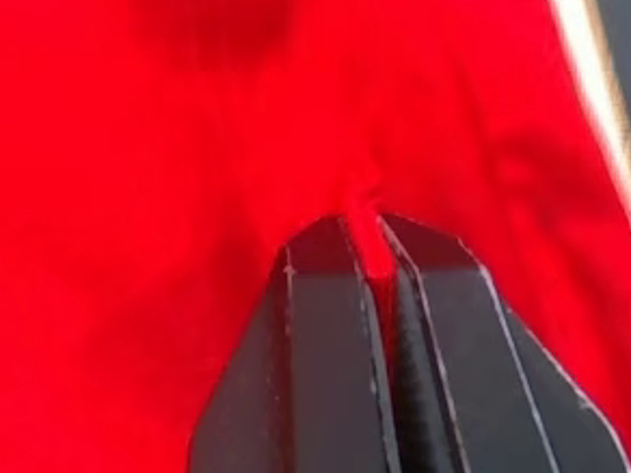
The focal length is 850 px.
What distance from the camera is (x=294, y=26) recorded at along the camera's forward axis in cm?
11.2

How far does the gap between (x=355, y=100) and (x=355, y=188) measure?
12 millimetres

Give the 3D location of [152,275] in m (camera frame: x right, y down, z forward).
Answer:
(-0.020, 0.005, 0.104)

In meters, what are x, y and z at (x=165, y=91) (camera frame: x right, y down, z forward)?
(-0.020, -0.019, 0.112)

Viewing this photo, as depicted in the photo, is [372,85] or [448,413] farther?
[372,85]

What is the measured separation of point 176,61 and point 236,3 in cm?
1.2

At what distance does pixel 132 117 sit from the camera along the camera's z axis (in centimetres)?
11.1

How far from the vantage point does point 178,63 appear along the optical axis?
113 mm

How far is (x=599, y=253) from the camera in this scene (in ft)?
0.340

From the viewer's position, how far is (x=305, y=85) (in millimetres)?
110

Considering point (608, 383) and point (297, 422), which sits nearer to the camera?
point (297, 422)

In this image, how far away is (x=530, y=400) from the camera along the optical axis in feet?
0.225

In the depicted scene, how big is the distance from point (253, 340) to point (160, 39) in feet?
0.181

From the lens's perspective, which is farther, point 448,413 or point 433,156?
point 433,156

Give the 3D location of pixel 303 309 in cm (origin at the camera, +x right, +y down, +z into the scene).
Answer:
(-0.1, 0.6, 7.4)

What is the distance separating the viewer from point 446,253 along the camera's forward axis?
8.4 cm

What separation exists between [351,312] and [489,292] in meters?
0.014

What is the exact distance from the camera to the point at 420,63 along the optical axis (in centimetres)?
10.7

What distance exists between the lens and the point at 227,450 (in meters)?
0.066

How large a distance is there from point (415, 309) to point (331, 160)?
1.42 inches

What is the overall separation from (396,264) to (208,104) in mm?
42
